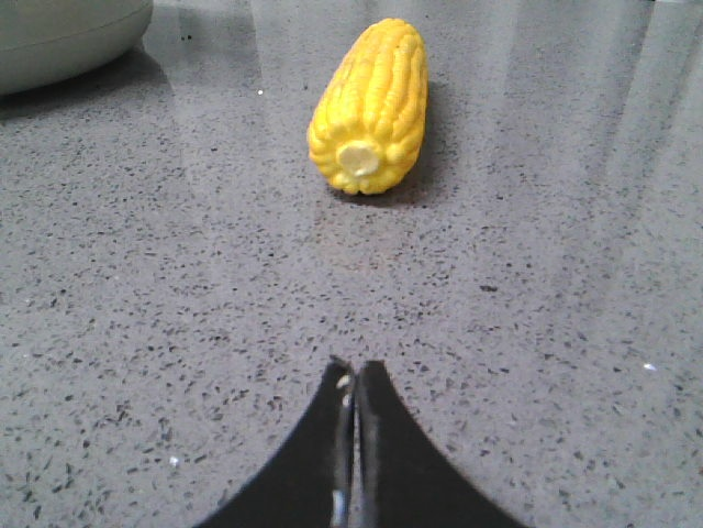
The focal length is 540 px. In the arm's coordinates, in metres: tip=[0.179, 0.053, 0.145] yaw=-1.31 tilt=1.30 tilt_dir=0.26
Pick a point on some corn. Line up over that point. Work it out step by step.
Corn: pixel (370, 105)
Spot straight below the gripper: (361, 489)
Error right in the image ~ 0.009 m
Error up in the image ~ 0.142 m
Image right, in the arm's axes = (cos(yaw), sin(yaw)) = (cos(-1.31), sin(-1.31)) = (0.258, -0.966)
Image up, in the arm's axes = (-sin(yaw), cos(yaw)) = (0.966, 0.258)
Move = error right * image right + error up * image up = 0.009 * (0.258, -0.966) + 0.142 * (0.966, 0.258) = (0.139, 0.028) m
Goal = tip + move = (0.179, 0.053) + (0.139, 0.028) = (0.318, 0.081) m
Distance to move = sqrt(0.139**2 + 0.028**2) = 0.142 m
Lined up before the move (within 0.02 m)? 0.142 >= 0.02, so no
